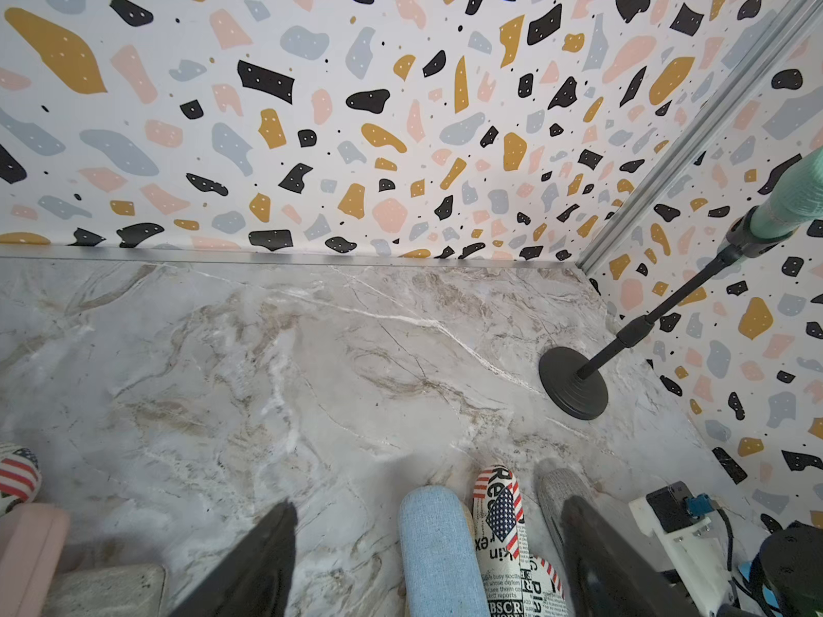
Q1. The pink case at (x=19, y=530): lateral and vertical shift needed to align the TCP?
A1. Along its own axes, the gripper should go toward the pink case at (x=19, y=530) by 24.3 centimeters left and 10.8 centimeters down.

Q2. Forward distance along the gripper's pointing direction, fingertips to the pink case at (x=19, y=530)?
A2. Along the gripper's pointing direction, the pink case at (x=19, y=530) lies ahead of the fingertips by 6.9 centimeters.

